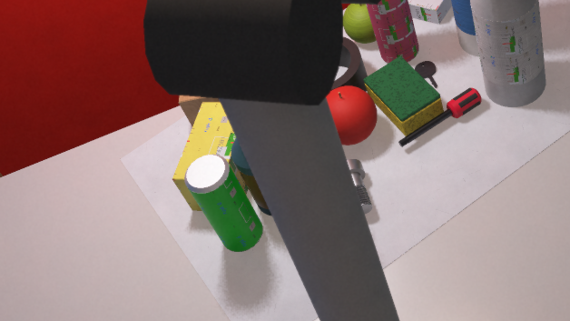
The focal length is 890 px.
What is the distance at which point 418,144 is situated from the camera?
1104 mm

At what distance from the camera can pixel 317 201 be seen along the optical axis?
52.4 centimetres

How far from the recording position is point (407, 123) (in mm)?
1097

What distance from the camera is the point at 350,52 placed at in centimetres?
116.6

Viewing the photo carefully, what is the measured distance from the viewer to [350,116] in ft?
3.552

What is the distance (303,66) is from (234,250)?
0.667 meters

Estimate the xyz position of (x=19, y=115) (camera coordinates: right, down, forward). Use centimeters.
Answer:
(-49.2, -8.3, 167.1)

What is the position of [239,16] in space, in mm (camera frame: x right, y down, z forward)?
(-22, -68, 422)

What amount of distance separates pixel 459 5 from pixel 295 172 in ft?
2.194

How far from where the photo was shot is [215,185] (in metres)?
0.982

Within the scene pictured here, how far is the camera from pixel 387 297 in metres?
0.636

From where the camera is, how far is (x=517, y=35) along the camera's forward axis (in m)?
0.999

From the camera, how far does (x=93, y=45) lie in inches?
62.83

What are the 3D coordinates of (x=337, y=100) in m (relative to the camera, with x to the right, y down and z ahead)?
(0.064, -0.074, 1.092)
